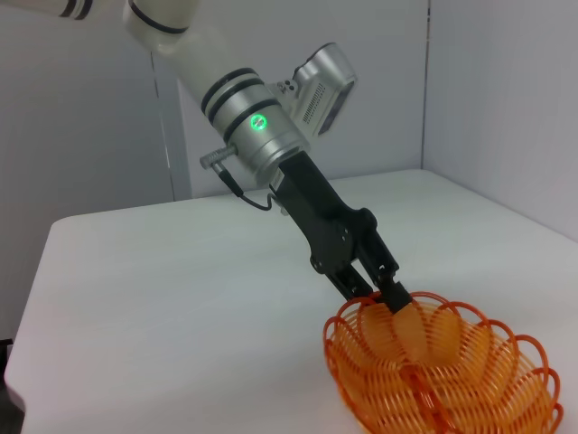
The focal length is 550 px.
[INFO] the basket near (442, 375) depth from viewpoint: 39.0 cm.
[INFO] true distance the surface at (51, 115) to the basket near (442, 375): 88.0 cm.
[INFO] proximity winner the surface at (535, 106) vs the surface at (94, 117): The surface at (535, 106).
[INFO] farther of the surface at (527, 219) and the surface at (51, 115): The surface at (51, 115).
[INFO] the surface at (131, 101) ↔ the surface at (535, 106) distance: 71.5 cm.
